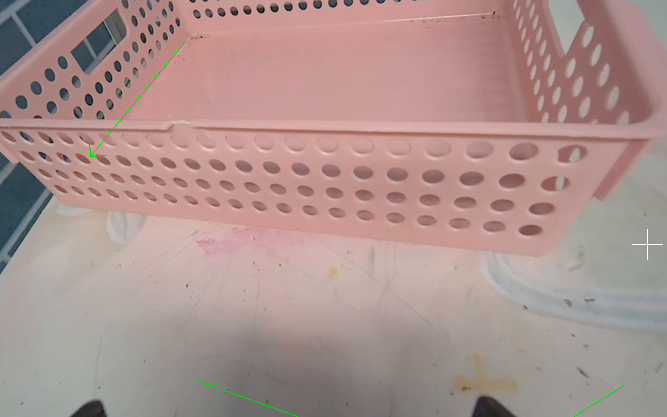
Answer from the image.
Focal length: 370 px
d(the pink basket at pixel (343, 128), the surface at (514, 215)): 0.085 m
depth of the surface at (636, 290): 0.188 m
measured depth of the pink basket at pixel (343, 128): 0.146 m
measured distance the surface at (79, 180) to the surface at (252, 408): 0.169 m
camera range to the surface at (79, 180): 0.215 m
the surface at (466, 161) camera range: 0.150 m
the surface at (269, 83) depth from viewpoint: 0.304 m
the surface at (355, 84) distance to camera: 0.292 m
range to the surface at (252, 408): 0.163 m
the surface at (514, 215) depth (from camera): 0.172 m
